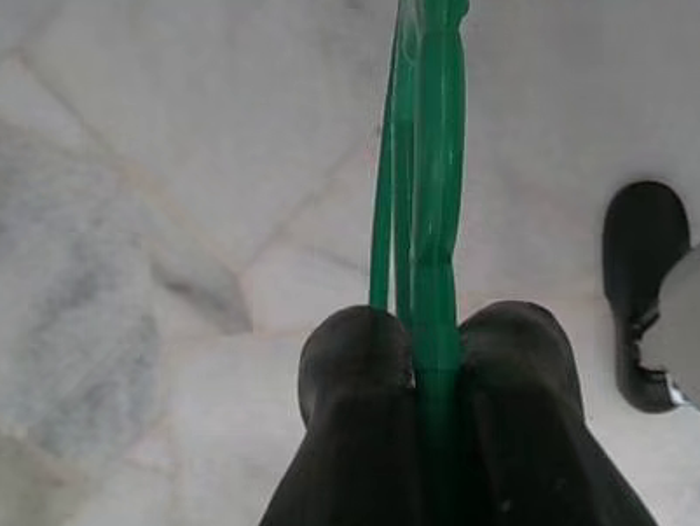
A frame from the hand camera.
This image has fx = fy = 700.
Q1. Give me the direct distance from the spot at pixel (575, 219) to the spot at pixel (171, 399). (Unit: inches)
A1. 16.7

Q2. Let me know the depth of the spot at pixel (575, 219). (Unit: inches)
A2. 23.4

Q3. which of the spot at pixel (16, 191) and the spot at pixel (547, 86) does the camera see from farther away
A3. spot at pixel (16, 191)

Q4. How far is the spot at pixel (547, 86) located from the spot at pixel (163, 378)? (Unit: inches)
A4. 17.8

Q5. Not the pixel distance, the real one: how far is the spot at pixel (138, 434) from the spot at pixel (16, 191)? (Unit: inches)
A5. 10.8

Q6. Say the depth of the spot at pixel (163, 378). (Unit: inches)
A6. 27.6

